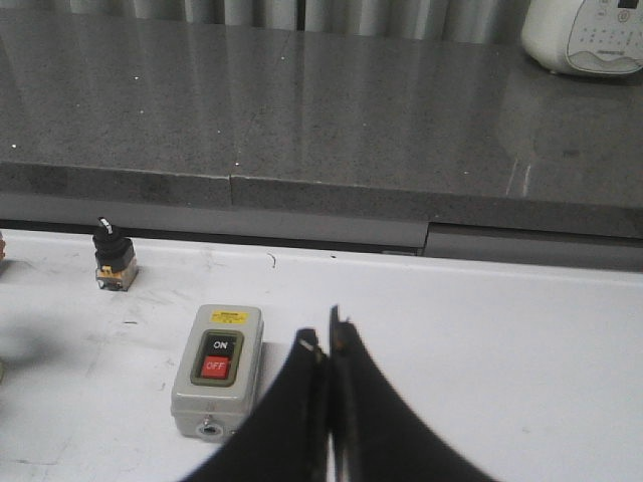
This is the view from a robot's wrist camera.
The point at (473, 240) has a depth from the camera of 574 mm.
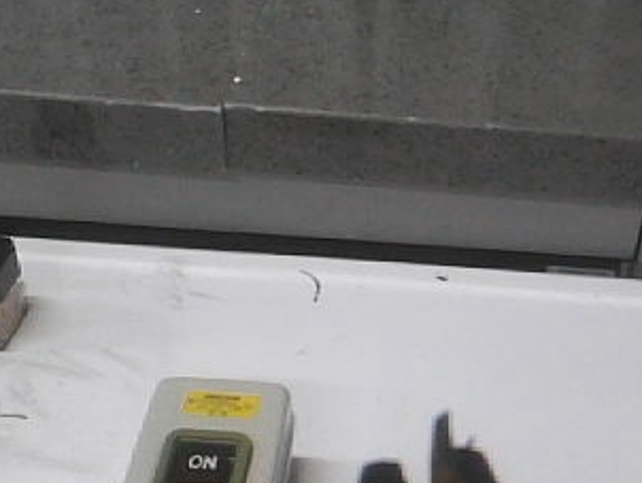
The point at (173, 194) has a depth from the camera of 575 mm.
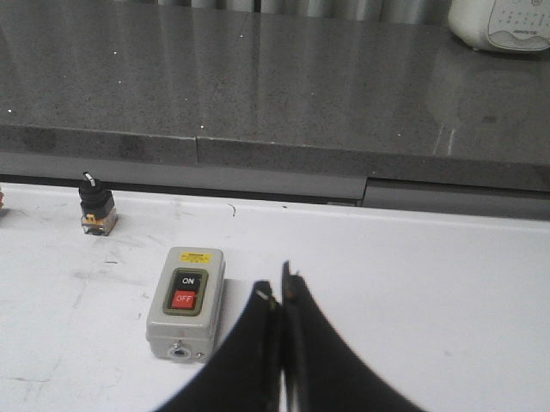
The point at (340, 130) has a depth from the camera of 559 mm.
